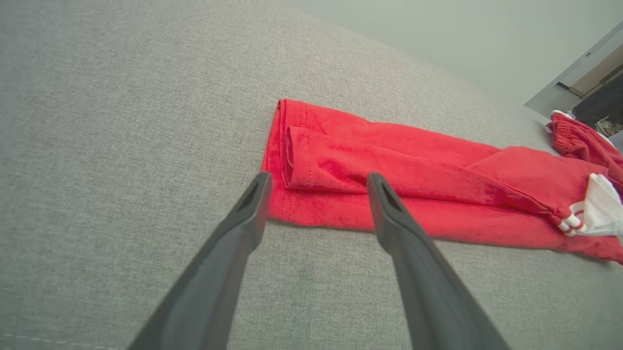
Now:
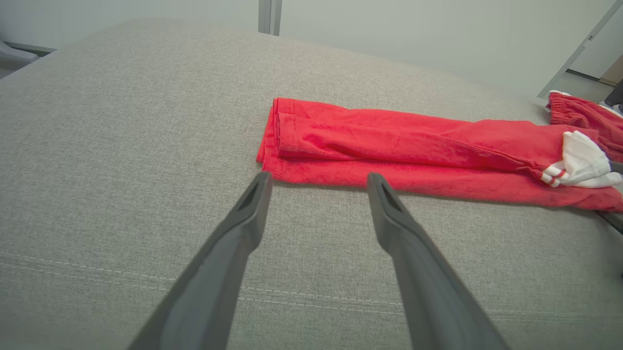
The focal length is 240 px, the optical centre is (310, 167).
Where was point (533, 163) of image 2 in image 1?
[556, 210]
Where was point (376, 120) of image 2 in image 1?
[402, 140]
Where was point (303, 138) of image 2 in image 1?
[320, 164]
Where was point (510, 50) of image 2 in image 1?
[512, 55]
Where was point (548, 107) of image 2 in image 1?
[549, 127]
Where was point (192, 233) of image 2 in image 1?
[166, 294]
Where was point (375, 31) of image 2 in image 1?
[381, 11]
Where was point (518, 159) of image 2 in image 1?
[543, 204]
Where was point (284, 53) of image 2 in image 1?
[287, 29]
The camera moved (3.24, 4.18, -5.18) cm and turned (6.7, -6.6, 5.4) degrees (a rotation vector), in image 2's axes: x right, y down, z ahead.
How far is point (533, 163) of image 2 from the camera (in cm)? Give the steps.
Match in image 1: (556, 210)
Lens distortion: too large to triangulate
Depth by eye ≈ 23.1 cm
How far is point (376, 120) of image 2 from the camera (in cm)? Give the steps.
Match in image 1: (402, 140)
Lens distortion: small
With the camera's turn undone = (402, 140) rotated by (-6.7, 6.6, -5.4) degrees = (433, 157)
Shift in x = 433 − 376 = 57 px
Pixels from centre = 433 − 310 = 123 px
Depth = (focal length × move right − pixels from centre × move ahead) / shift = (240 × 3.24 − 123 × (-5.18)) / 57 = (777.6 − (-637.14)) / 57 = 1414.74 / 57 = 24.8 cm
